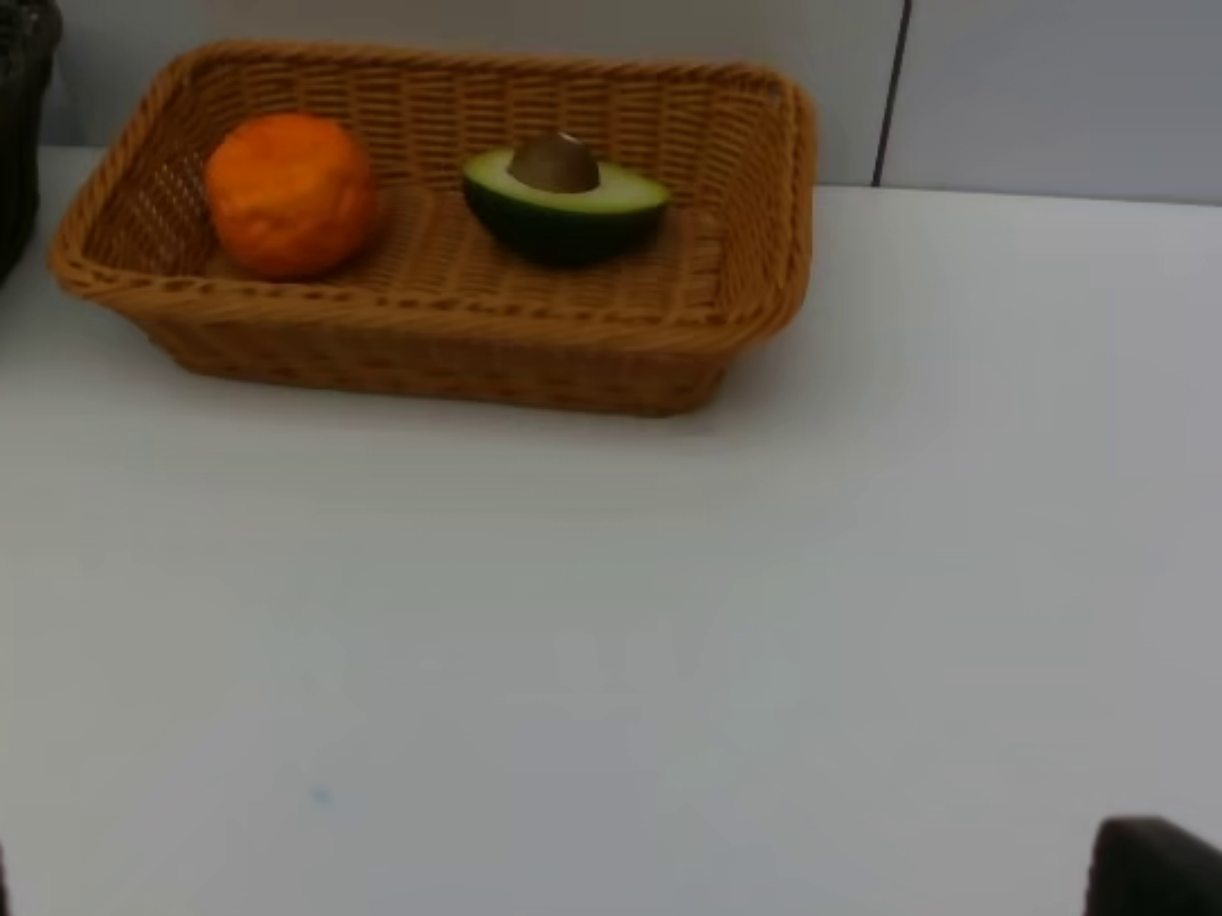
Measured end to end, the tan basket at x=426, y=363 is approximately 29.5 cm.
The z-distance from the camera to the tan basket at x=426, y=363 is 53.6 cm.
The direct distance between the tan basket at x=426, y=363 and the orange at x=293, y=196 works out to 9.6 cm.
